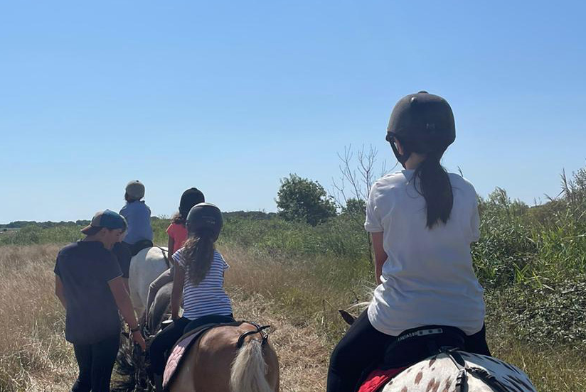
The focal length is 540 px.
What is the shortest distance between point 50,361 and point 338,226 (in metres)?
10.6

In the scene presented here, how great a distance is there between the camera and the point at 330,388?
2.73m

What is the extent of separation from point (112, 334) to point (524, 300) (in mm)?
4964

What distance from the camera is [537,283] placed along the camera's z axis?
282 inches

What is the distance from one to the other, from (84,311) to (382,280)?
3.27m

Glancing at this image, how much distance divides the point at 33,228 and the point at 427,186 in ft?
158

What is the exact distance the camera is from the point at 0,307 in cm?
775

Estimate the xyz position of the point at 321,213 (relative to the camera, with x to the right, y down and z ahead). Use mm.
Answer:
(1642, 1070, 32616)

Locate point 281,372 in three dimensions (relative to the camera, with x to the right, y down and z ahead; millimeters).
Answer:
(-142, 2136, 6449)

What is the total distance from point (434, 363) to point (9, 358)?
5.46 metres

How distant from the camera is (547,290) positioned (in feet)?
22.9

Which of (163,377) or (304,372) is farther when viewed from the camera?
(304,372)

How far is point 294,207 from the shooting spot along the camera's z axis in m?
33.5

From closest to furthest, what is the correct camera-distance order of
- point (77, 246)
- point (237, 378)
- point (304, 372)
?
point (237, 378) < point (77, 246) < point (304, 372)

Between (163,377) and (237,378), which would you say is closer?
(237,378)

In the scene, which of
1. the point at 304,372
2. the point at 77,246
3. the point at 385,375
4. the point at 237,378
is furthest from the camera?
the point at 304,372

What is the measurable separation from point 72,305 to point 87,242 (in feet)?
1.97

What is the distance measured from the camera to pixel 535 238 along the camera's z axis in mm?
8688

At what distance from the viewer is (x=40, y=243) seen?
103ft

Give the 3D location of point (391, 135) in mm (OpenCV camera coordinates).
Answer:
(482, -292, 2751)

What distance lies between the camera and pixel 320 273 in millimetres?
11991

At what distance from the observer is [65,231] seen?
3730 centimetres
